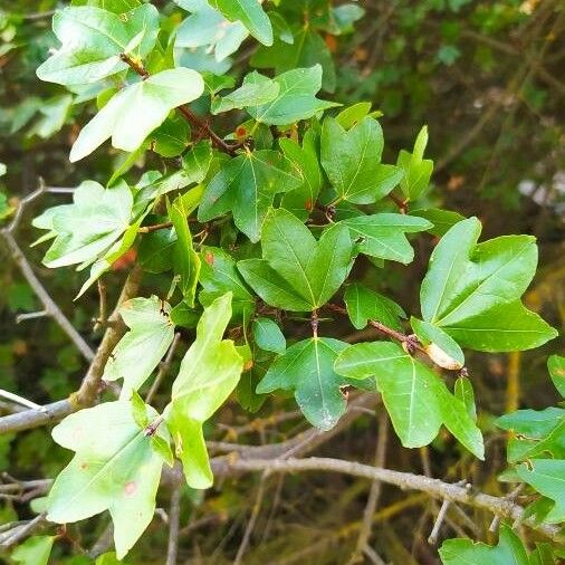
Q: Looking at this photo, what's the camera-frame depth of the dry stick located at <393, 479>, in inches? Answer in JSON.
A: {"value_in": 14.9}
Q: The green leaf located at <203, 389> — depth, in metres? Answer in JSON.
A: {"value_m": 0.267}
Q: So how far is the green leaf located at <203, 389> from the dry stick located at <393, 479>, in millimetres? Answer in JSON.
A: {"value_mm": 134}
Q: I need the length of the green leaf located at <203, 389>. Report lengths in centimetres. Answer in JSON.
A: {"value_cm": 4.8}
